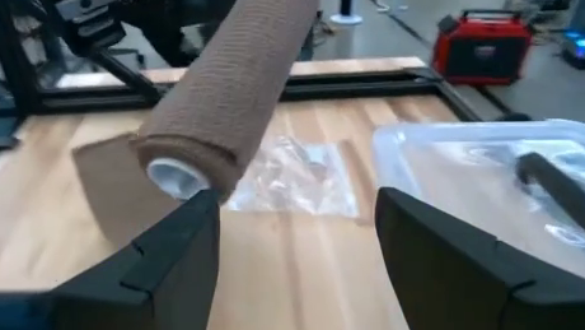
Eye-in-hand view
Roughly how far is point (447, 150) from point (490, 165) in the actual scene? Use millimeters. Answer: 31
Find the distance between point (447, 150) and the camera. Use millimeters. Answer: 331
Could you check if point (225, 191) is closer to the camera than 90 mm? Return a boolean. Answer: False
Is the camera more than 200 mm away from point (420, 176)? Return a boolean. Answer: True
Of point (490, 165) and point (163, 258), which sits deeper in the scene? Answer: point (490, 165)
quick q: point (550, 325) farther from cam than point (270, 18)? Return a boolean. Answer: False
